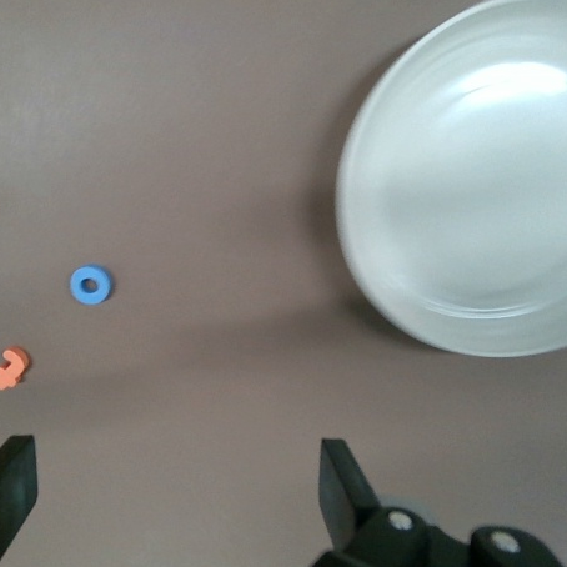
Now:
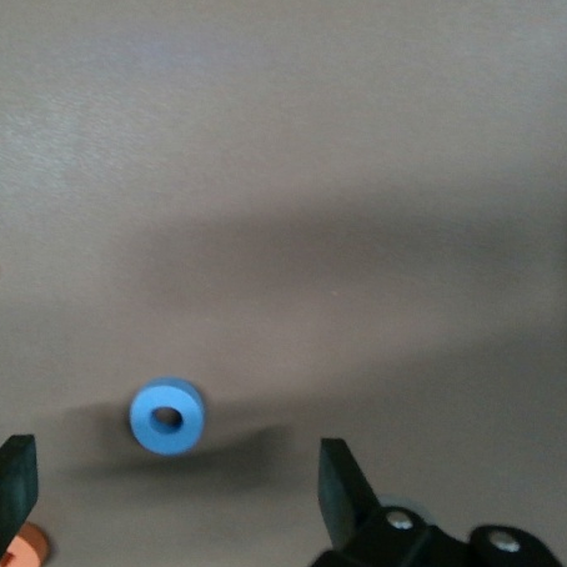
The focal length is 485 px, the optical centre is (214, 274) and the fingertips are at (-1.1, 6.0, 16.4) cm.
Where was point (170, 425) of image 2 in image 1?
[90, 289]
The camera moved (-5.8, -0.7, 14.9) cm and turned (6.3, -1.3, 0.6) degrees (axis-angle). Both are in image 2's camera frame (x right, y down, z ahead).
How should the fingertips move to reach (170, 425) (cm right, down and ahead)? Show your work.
Match in image 1: (90, 289)
Lens distortion: small
With the camera's turn undone = (90, 289) rotated by (-6.3, 1.3, -0.6) degrees = (101, 344)
Shift in y = 344 - 425 = -81 px
Pixels from centre = 344 - 274 = 70 px
Depth = (focal length × move down - pixels from centre × move ahead) / shift = (485 × (-0.7) - 70 × 14.9) / (-81) = (-339.5 - 1043) / (-81) = -1382.5 / (-81) = 17.1 cm
Right of the camera = (x - centre x) × depth / focal length = (170 - 214) × 17.1 / 485 = -1.6 cm
Down from the camera = (y - centre y) × depth / focal length = (425 - 274) × 17.1 / 485 = 5.3 cm
From the fingertips = (right, down, depth) - fingertips = (-1.6, 5.3, 17.1) - (-1.1, 6.0, 16.4) = (-0.5, -0.7, 0.7) cm
Is that point where the fingertips would close? maybe
